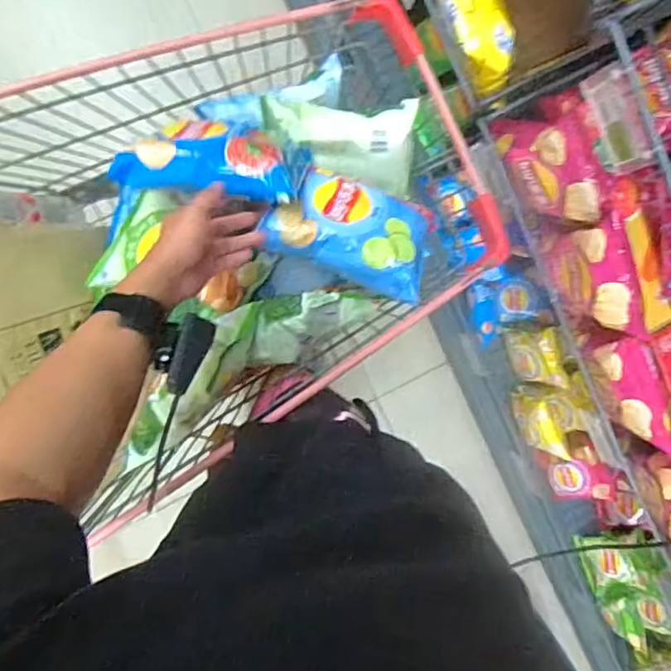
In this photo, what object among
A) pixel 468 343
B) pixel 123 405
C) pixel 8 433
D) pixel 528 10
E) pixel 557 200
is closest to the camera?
pixel 8 433

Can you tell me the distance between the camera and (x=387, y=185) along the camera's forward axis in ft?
2.513

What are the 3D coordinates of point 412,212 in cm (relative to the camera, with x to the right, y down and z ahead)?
(9.4, -15.0, 71.0)

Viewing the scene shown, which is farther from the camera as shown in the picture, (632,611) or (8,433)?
(632,611)

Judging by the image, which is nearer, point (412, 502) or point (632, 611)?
point (412, 502)

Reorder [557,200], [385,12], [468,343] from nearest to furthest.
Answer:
[385,12], [557,200], [468,343]

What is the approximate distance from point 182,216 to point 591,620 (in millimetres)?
1253

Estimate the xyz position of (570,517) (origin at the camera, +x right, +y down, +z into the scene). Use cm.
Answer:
(50.2, 38.9, 124.7)

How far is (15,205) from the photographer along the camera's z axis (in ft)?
2.557

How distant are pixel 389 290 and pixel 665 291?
0.447 meters

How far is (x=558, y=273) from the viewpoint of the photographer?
84.2cm

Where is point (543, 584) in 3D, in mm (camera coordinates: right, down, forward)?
(506, 604, 1416)

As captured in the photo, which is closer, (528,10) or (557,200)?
(557,200)

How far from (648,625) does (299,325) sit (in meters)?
1.084

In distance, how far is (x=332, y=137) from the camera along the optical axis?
73.9 cm

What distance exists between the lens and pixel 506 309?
3.886ft

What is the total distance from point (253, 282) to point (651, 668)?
119.9 cm

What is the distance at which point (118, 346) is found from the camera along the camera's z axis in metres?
0.451

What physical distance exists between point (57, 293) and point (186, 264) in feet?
1.024

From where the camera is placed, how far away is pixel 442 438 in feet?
4.644

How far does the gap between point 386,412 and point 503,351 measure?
331 millimetres

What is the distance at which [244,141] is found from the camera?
63.7 cm

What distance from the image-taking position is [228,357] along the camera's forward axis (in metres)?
0.683
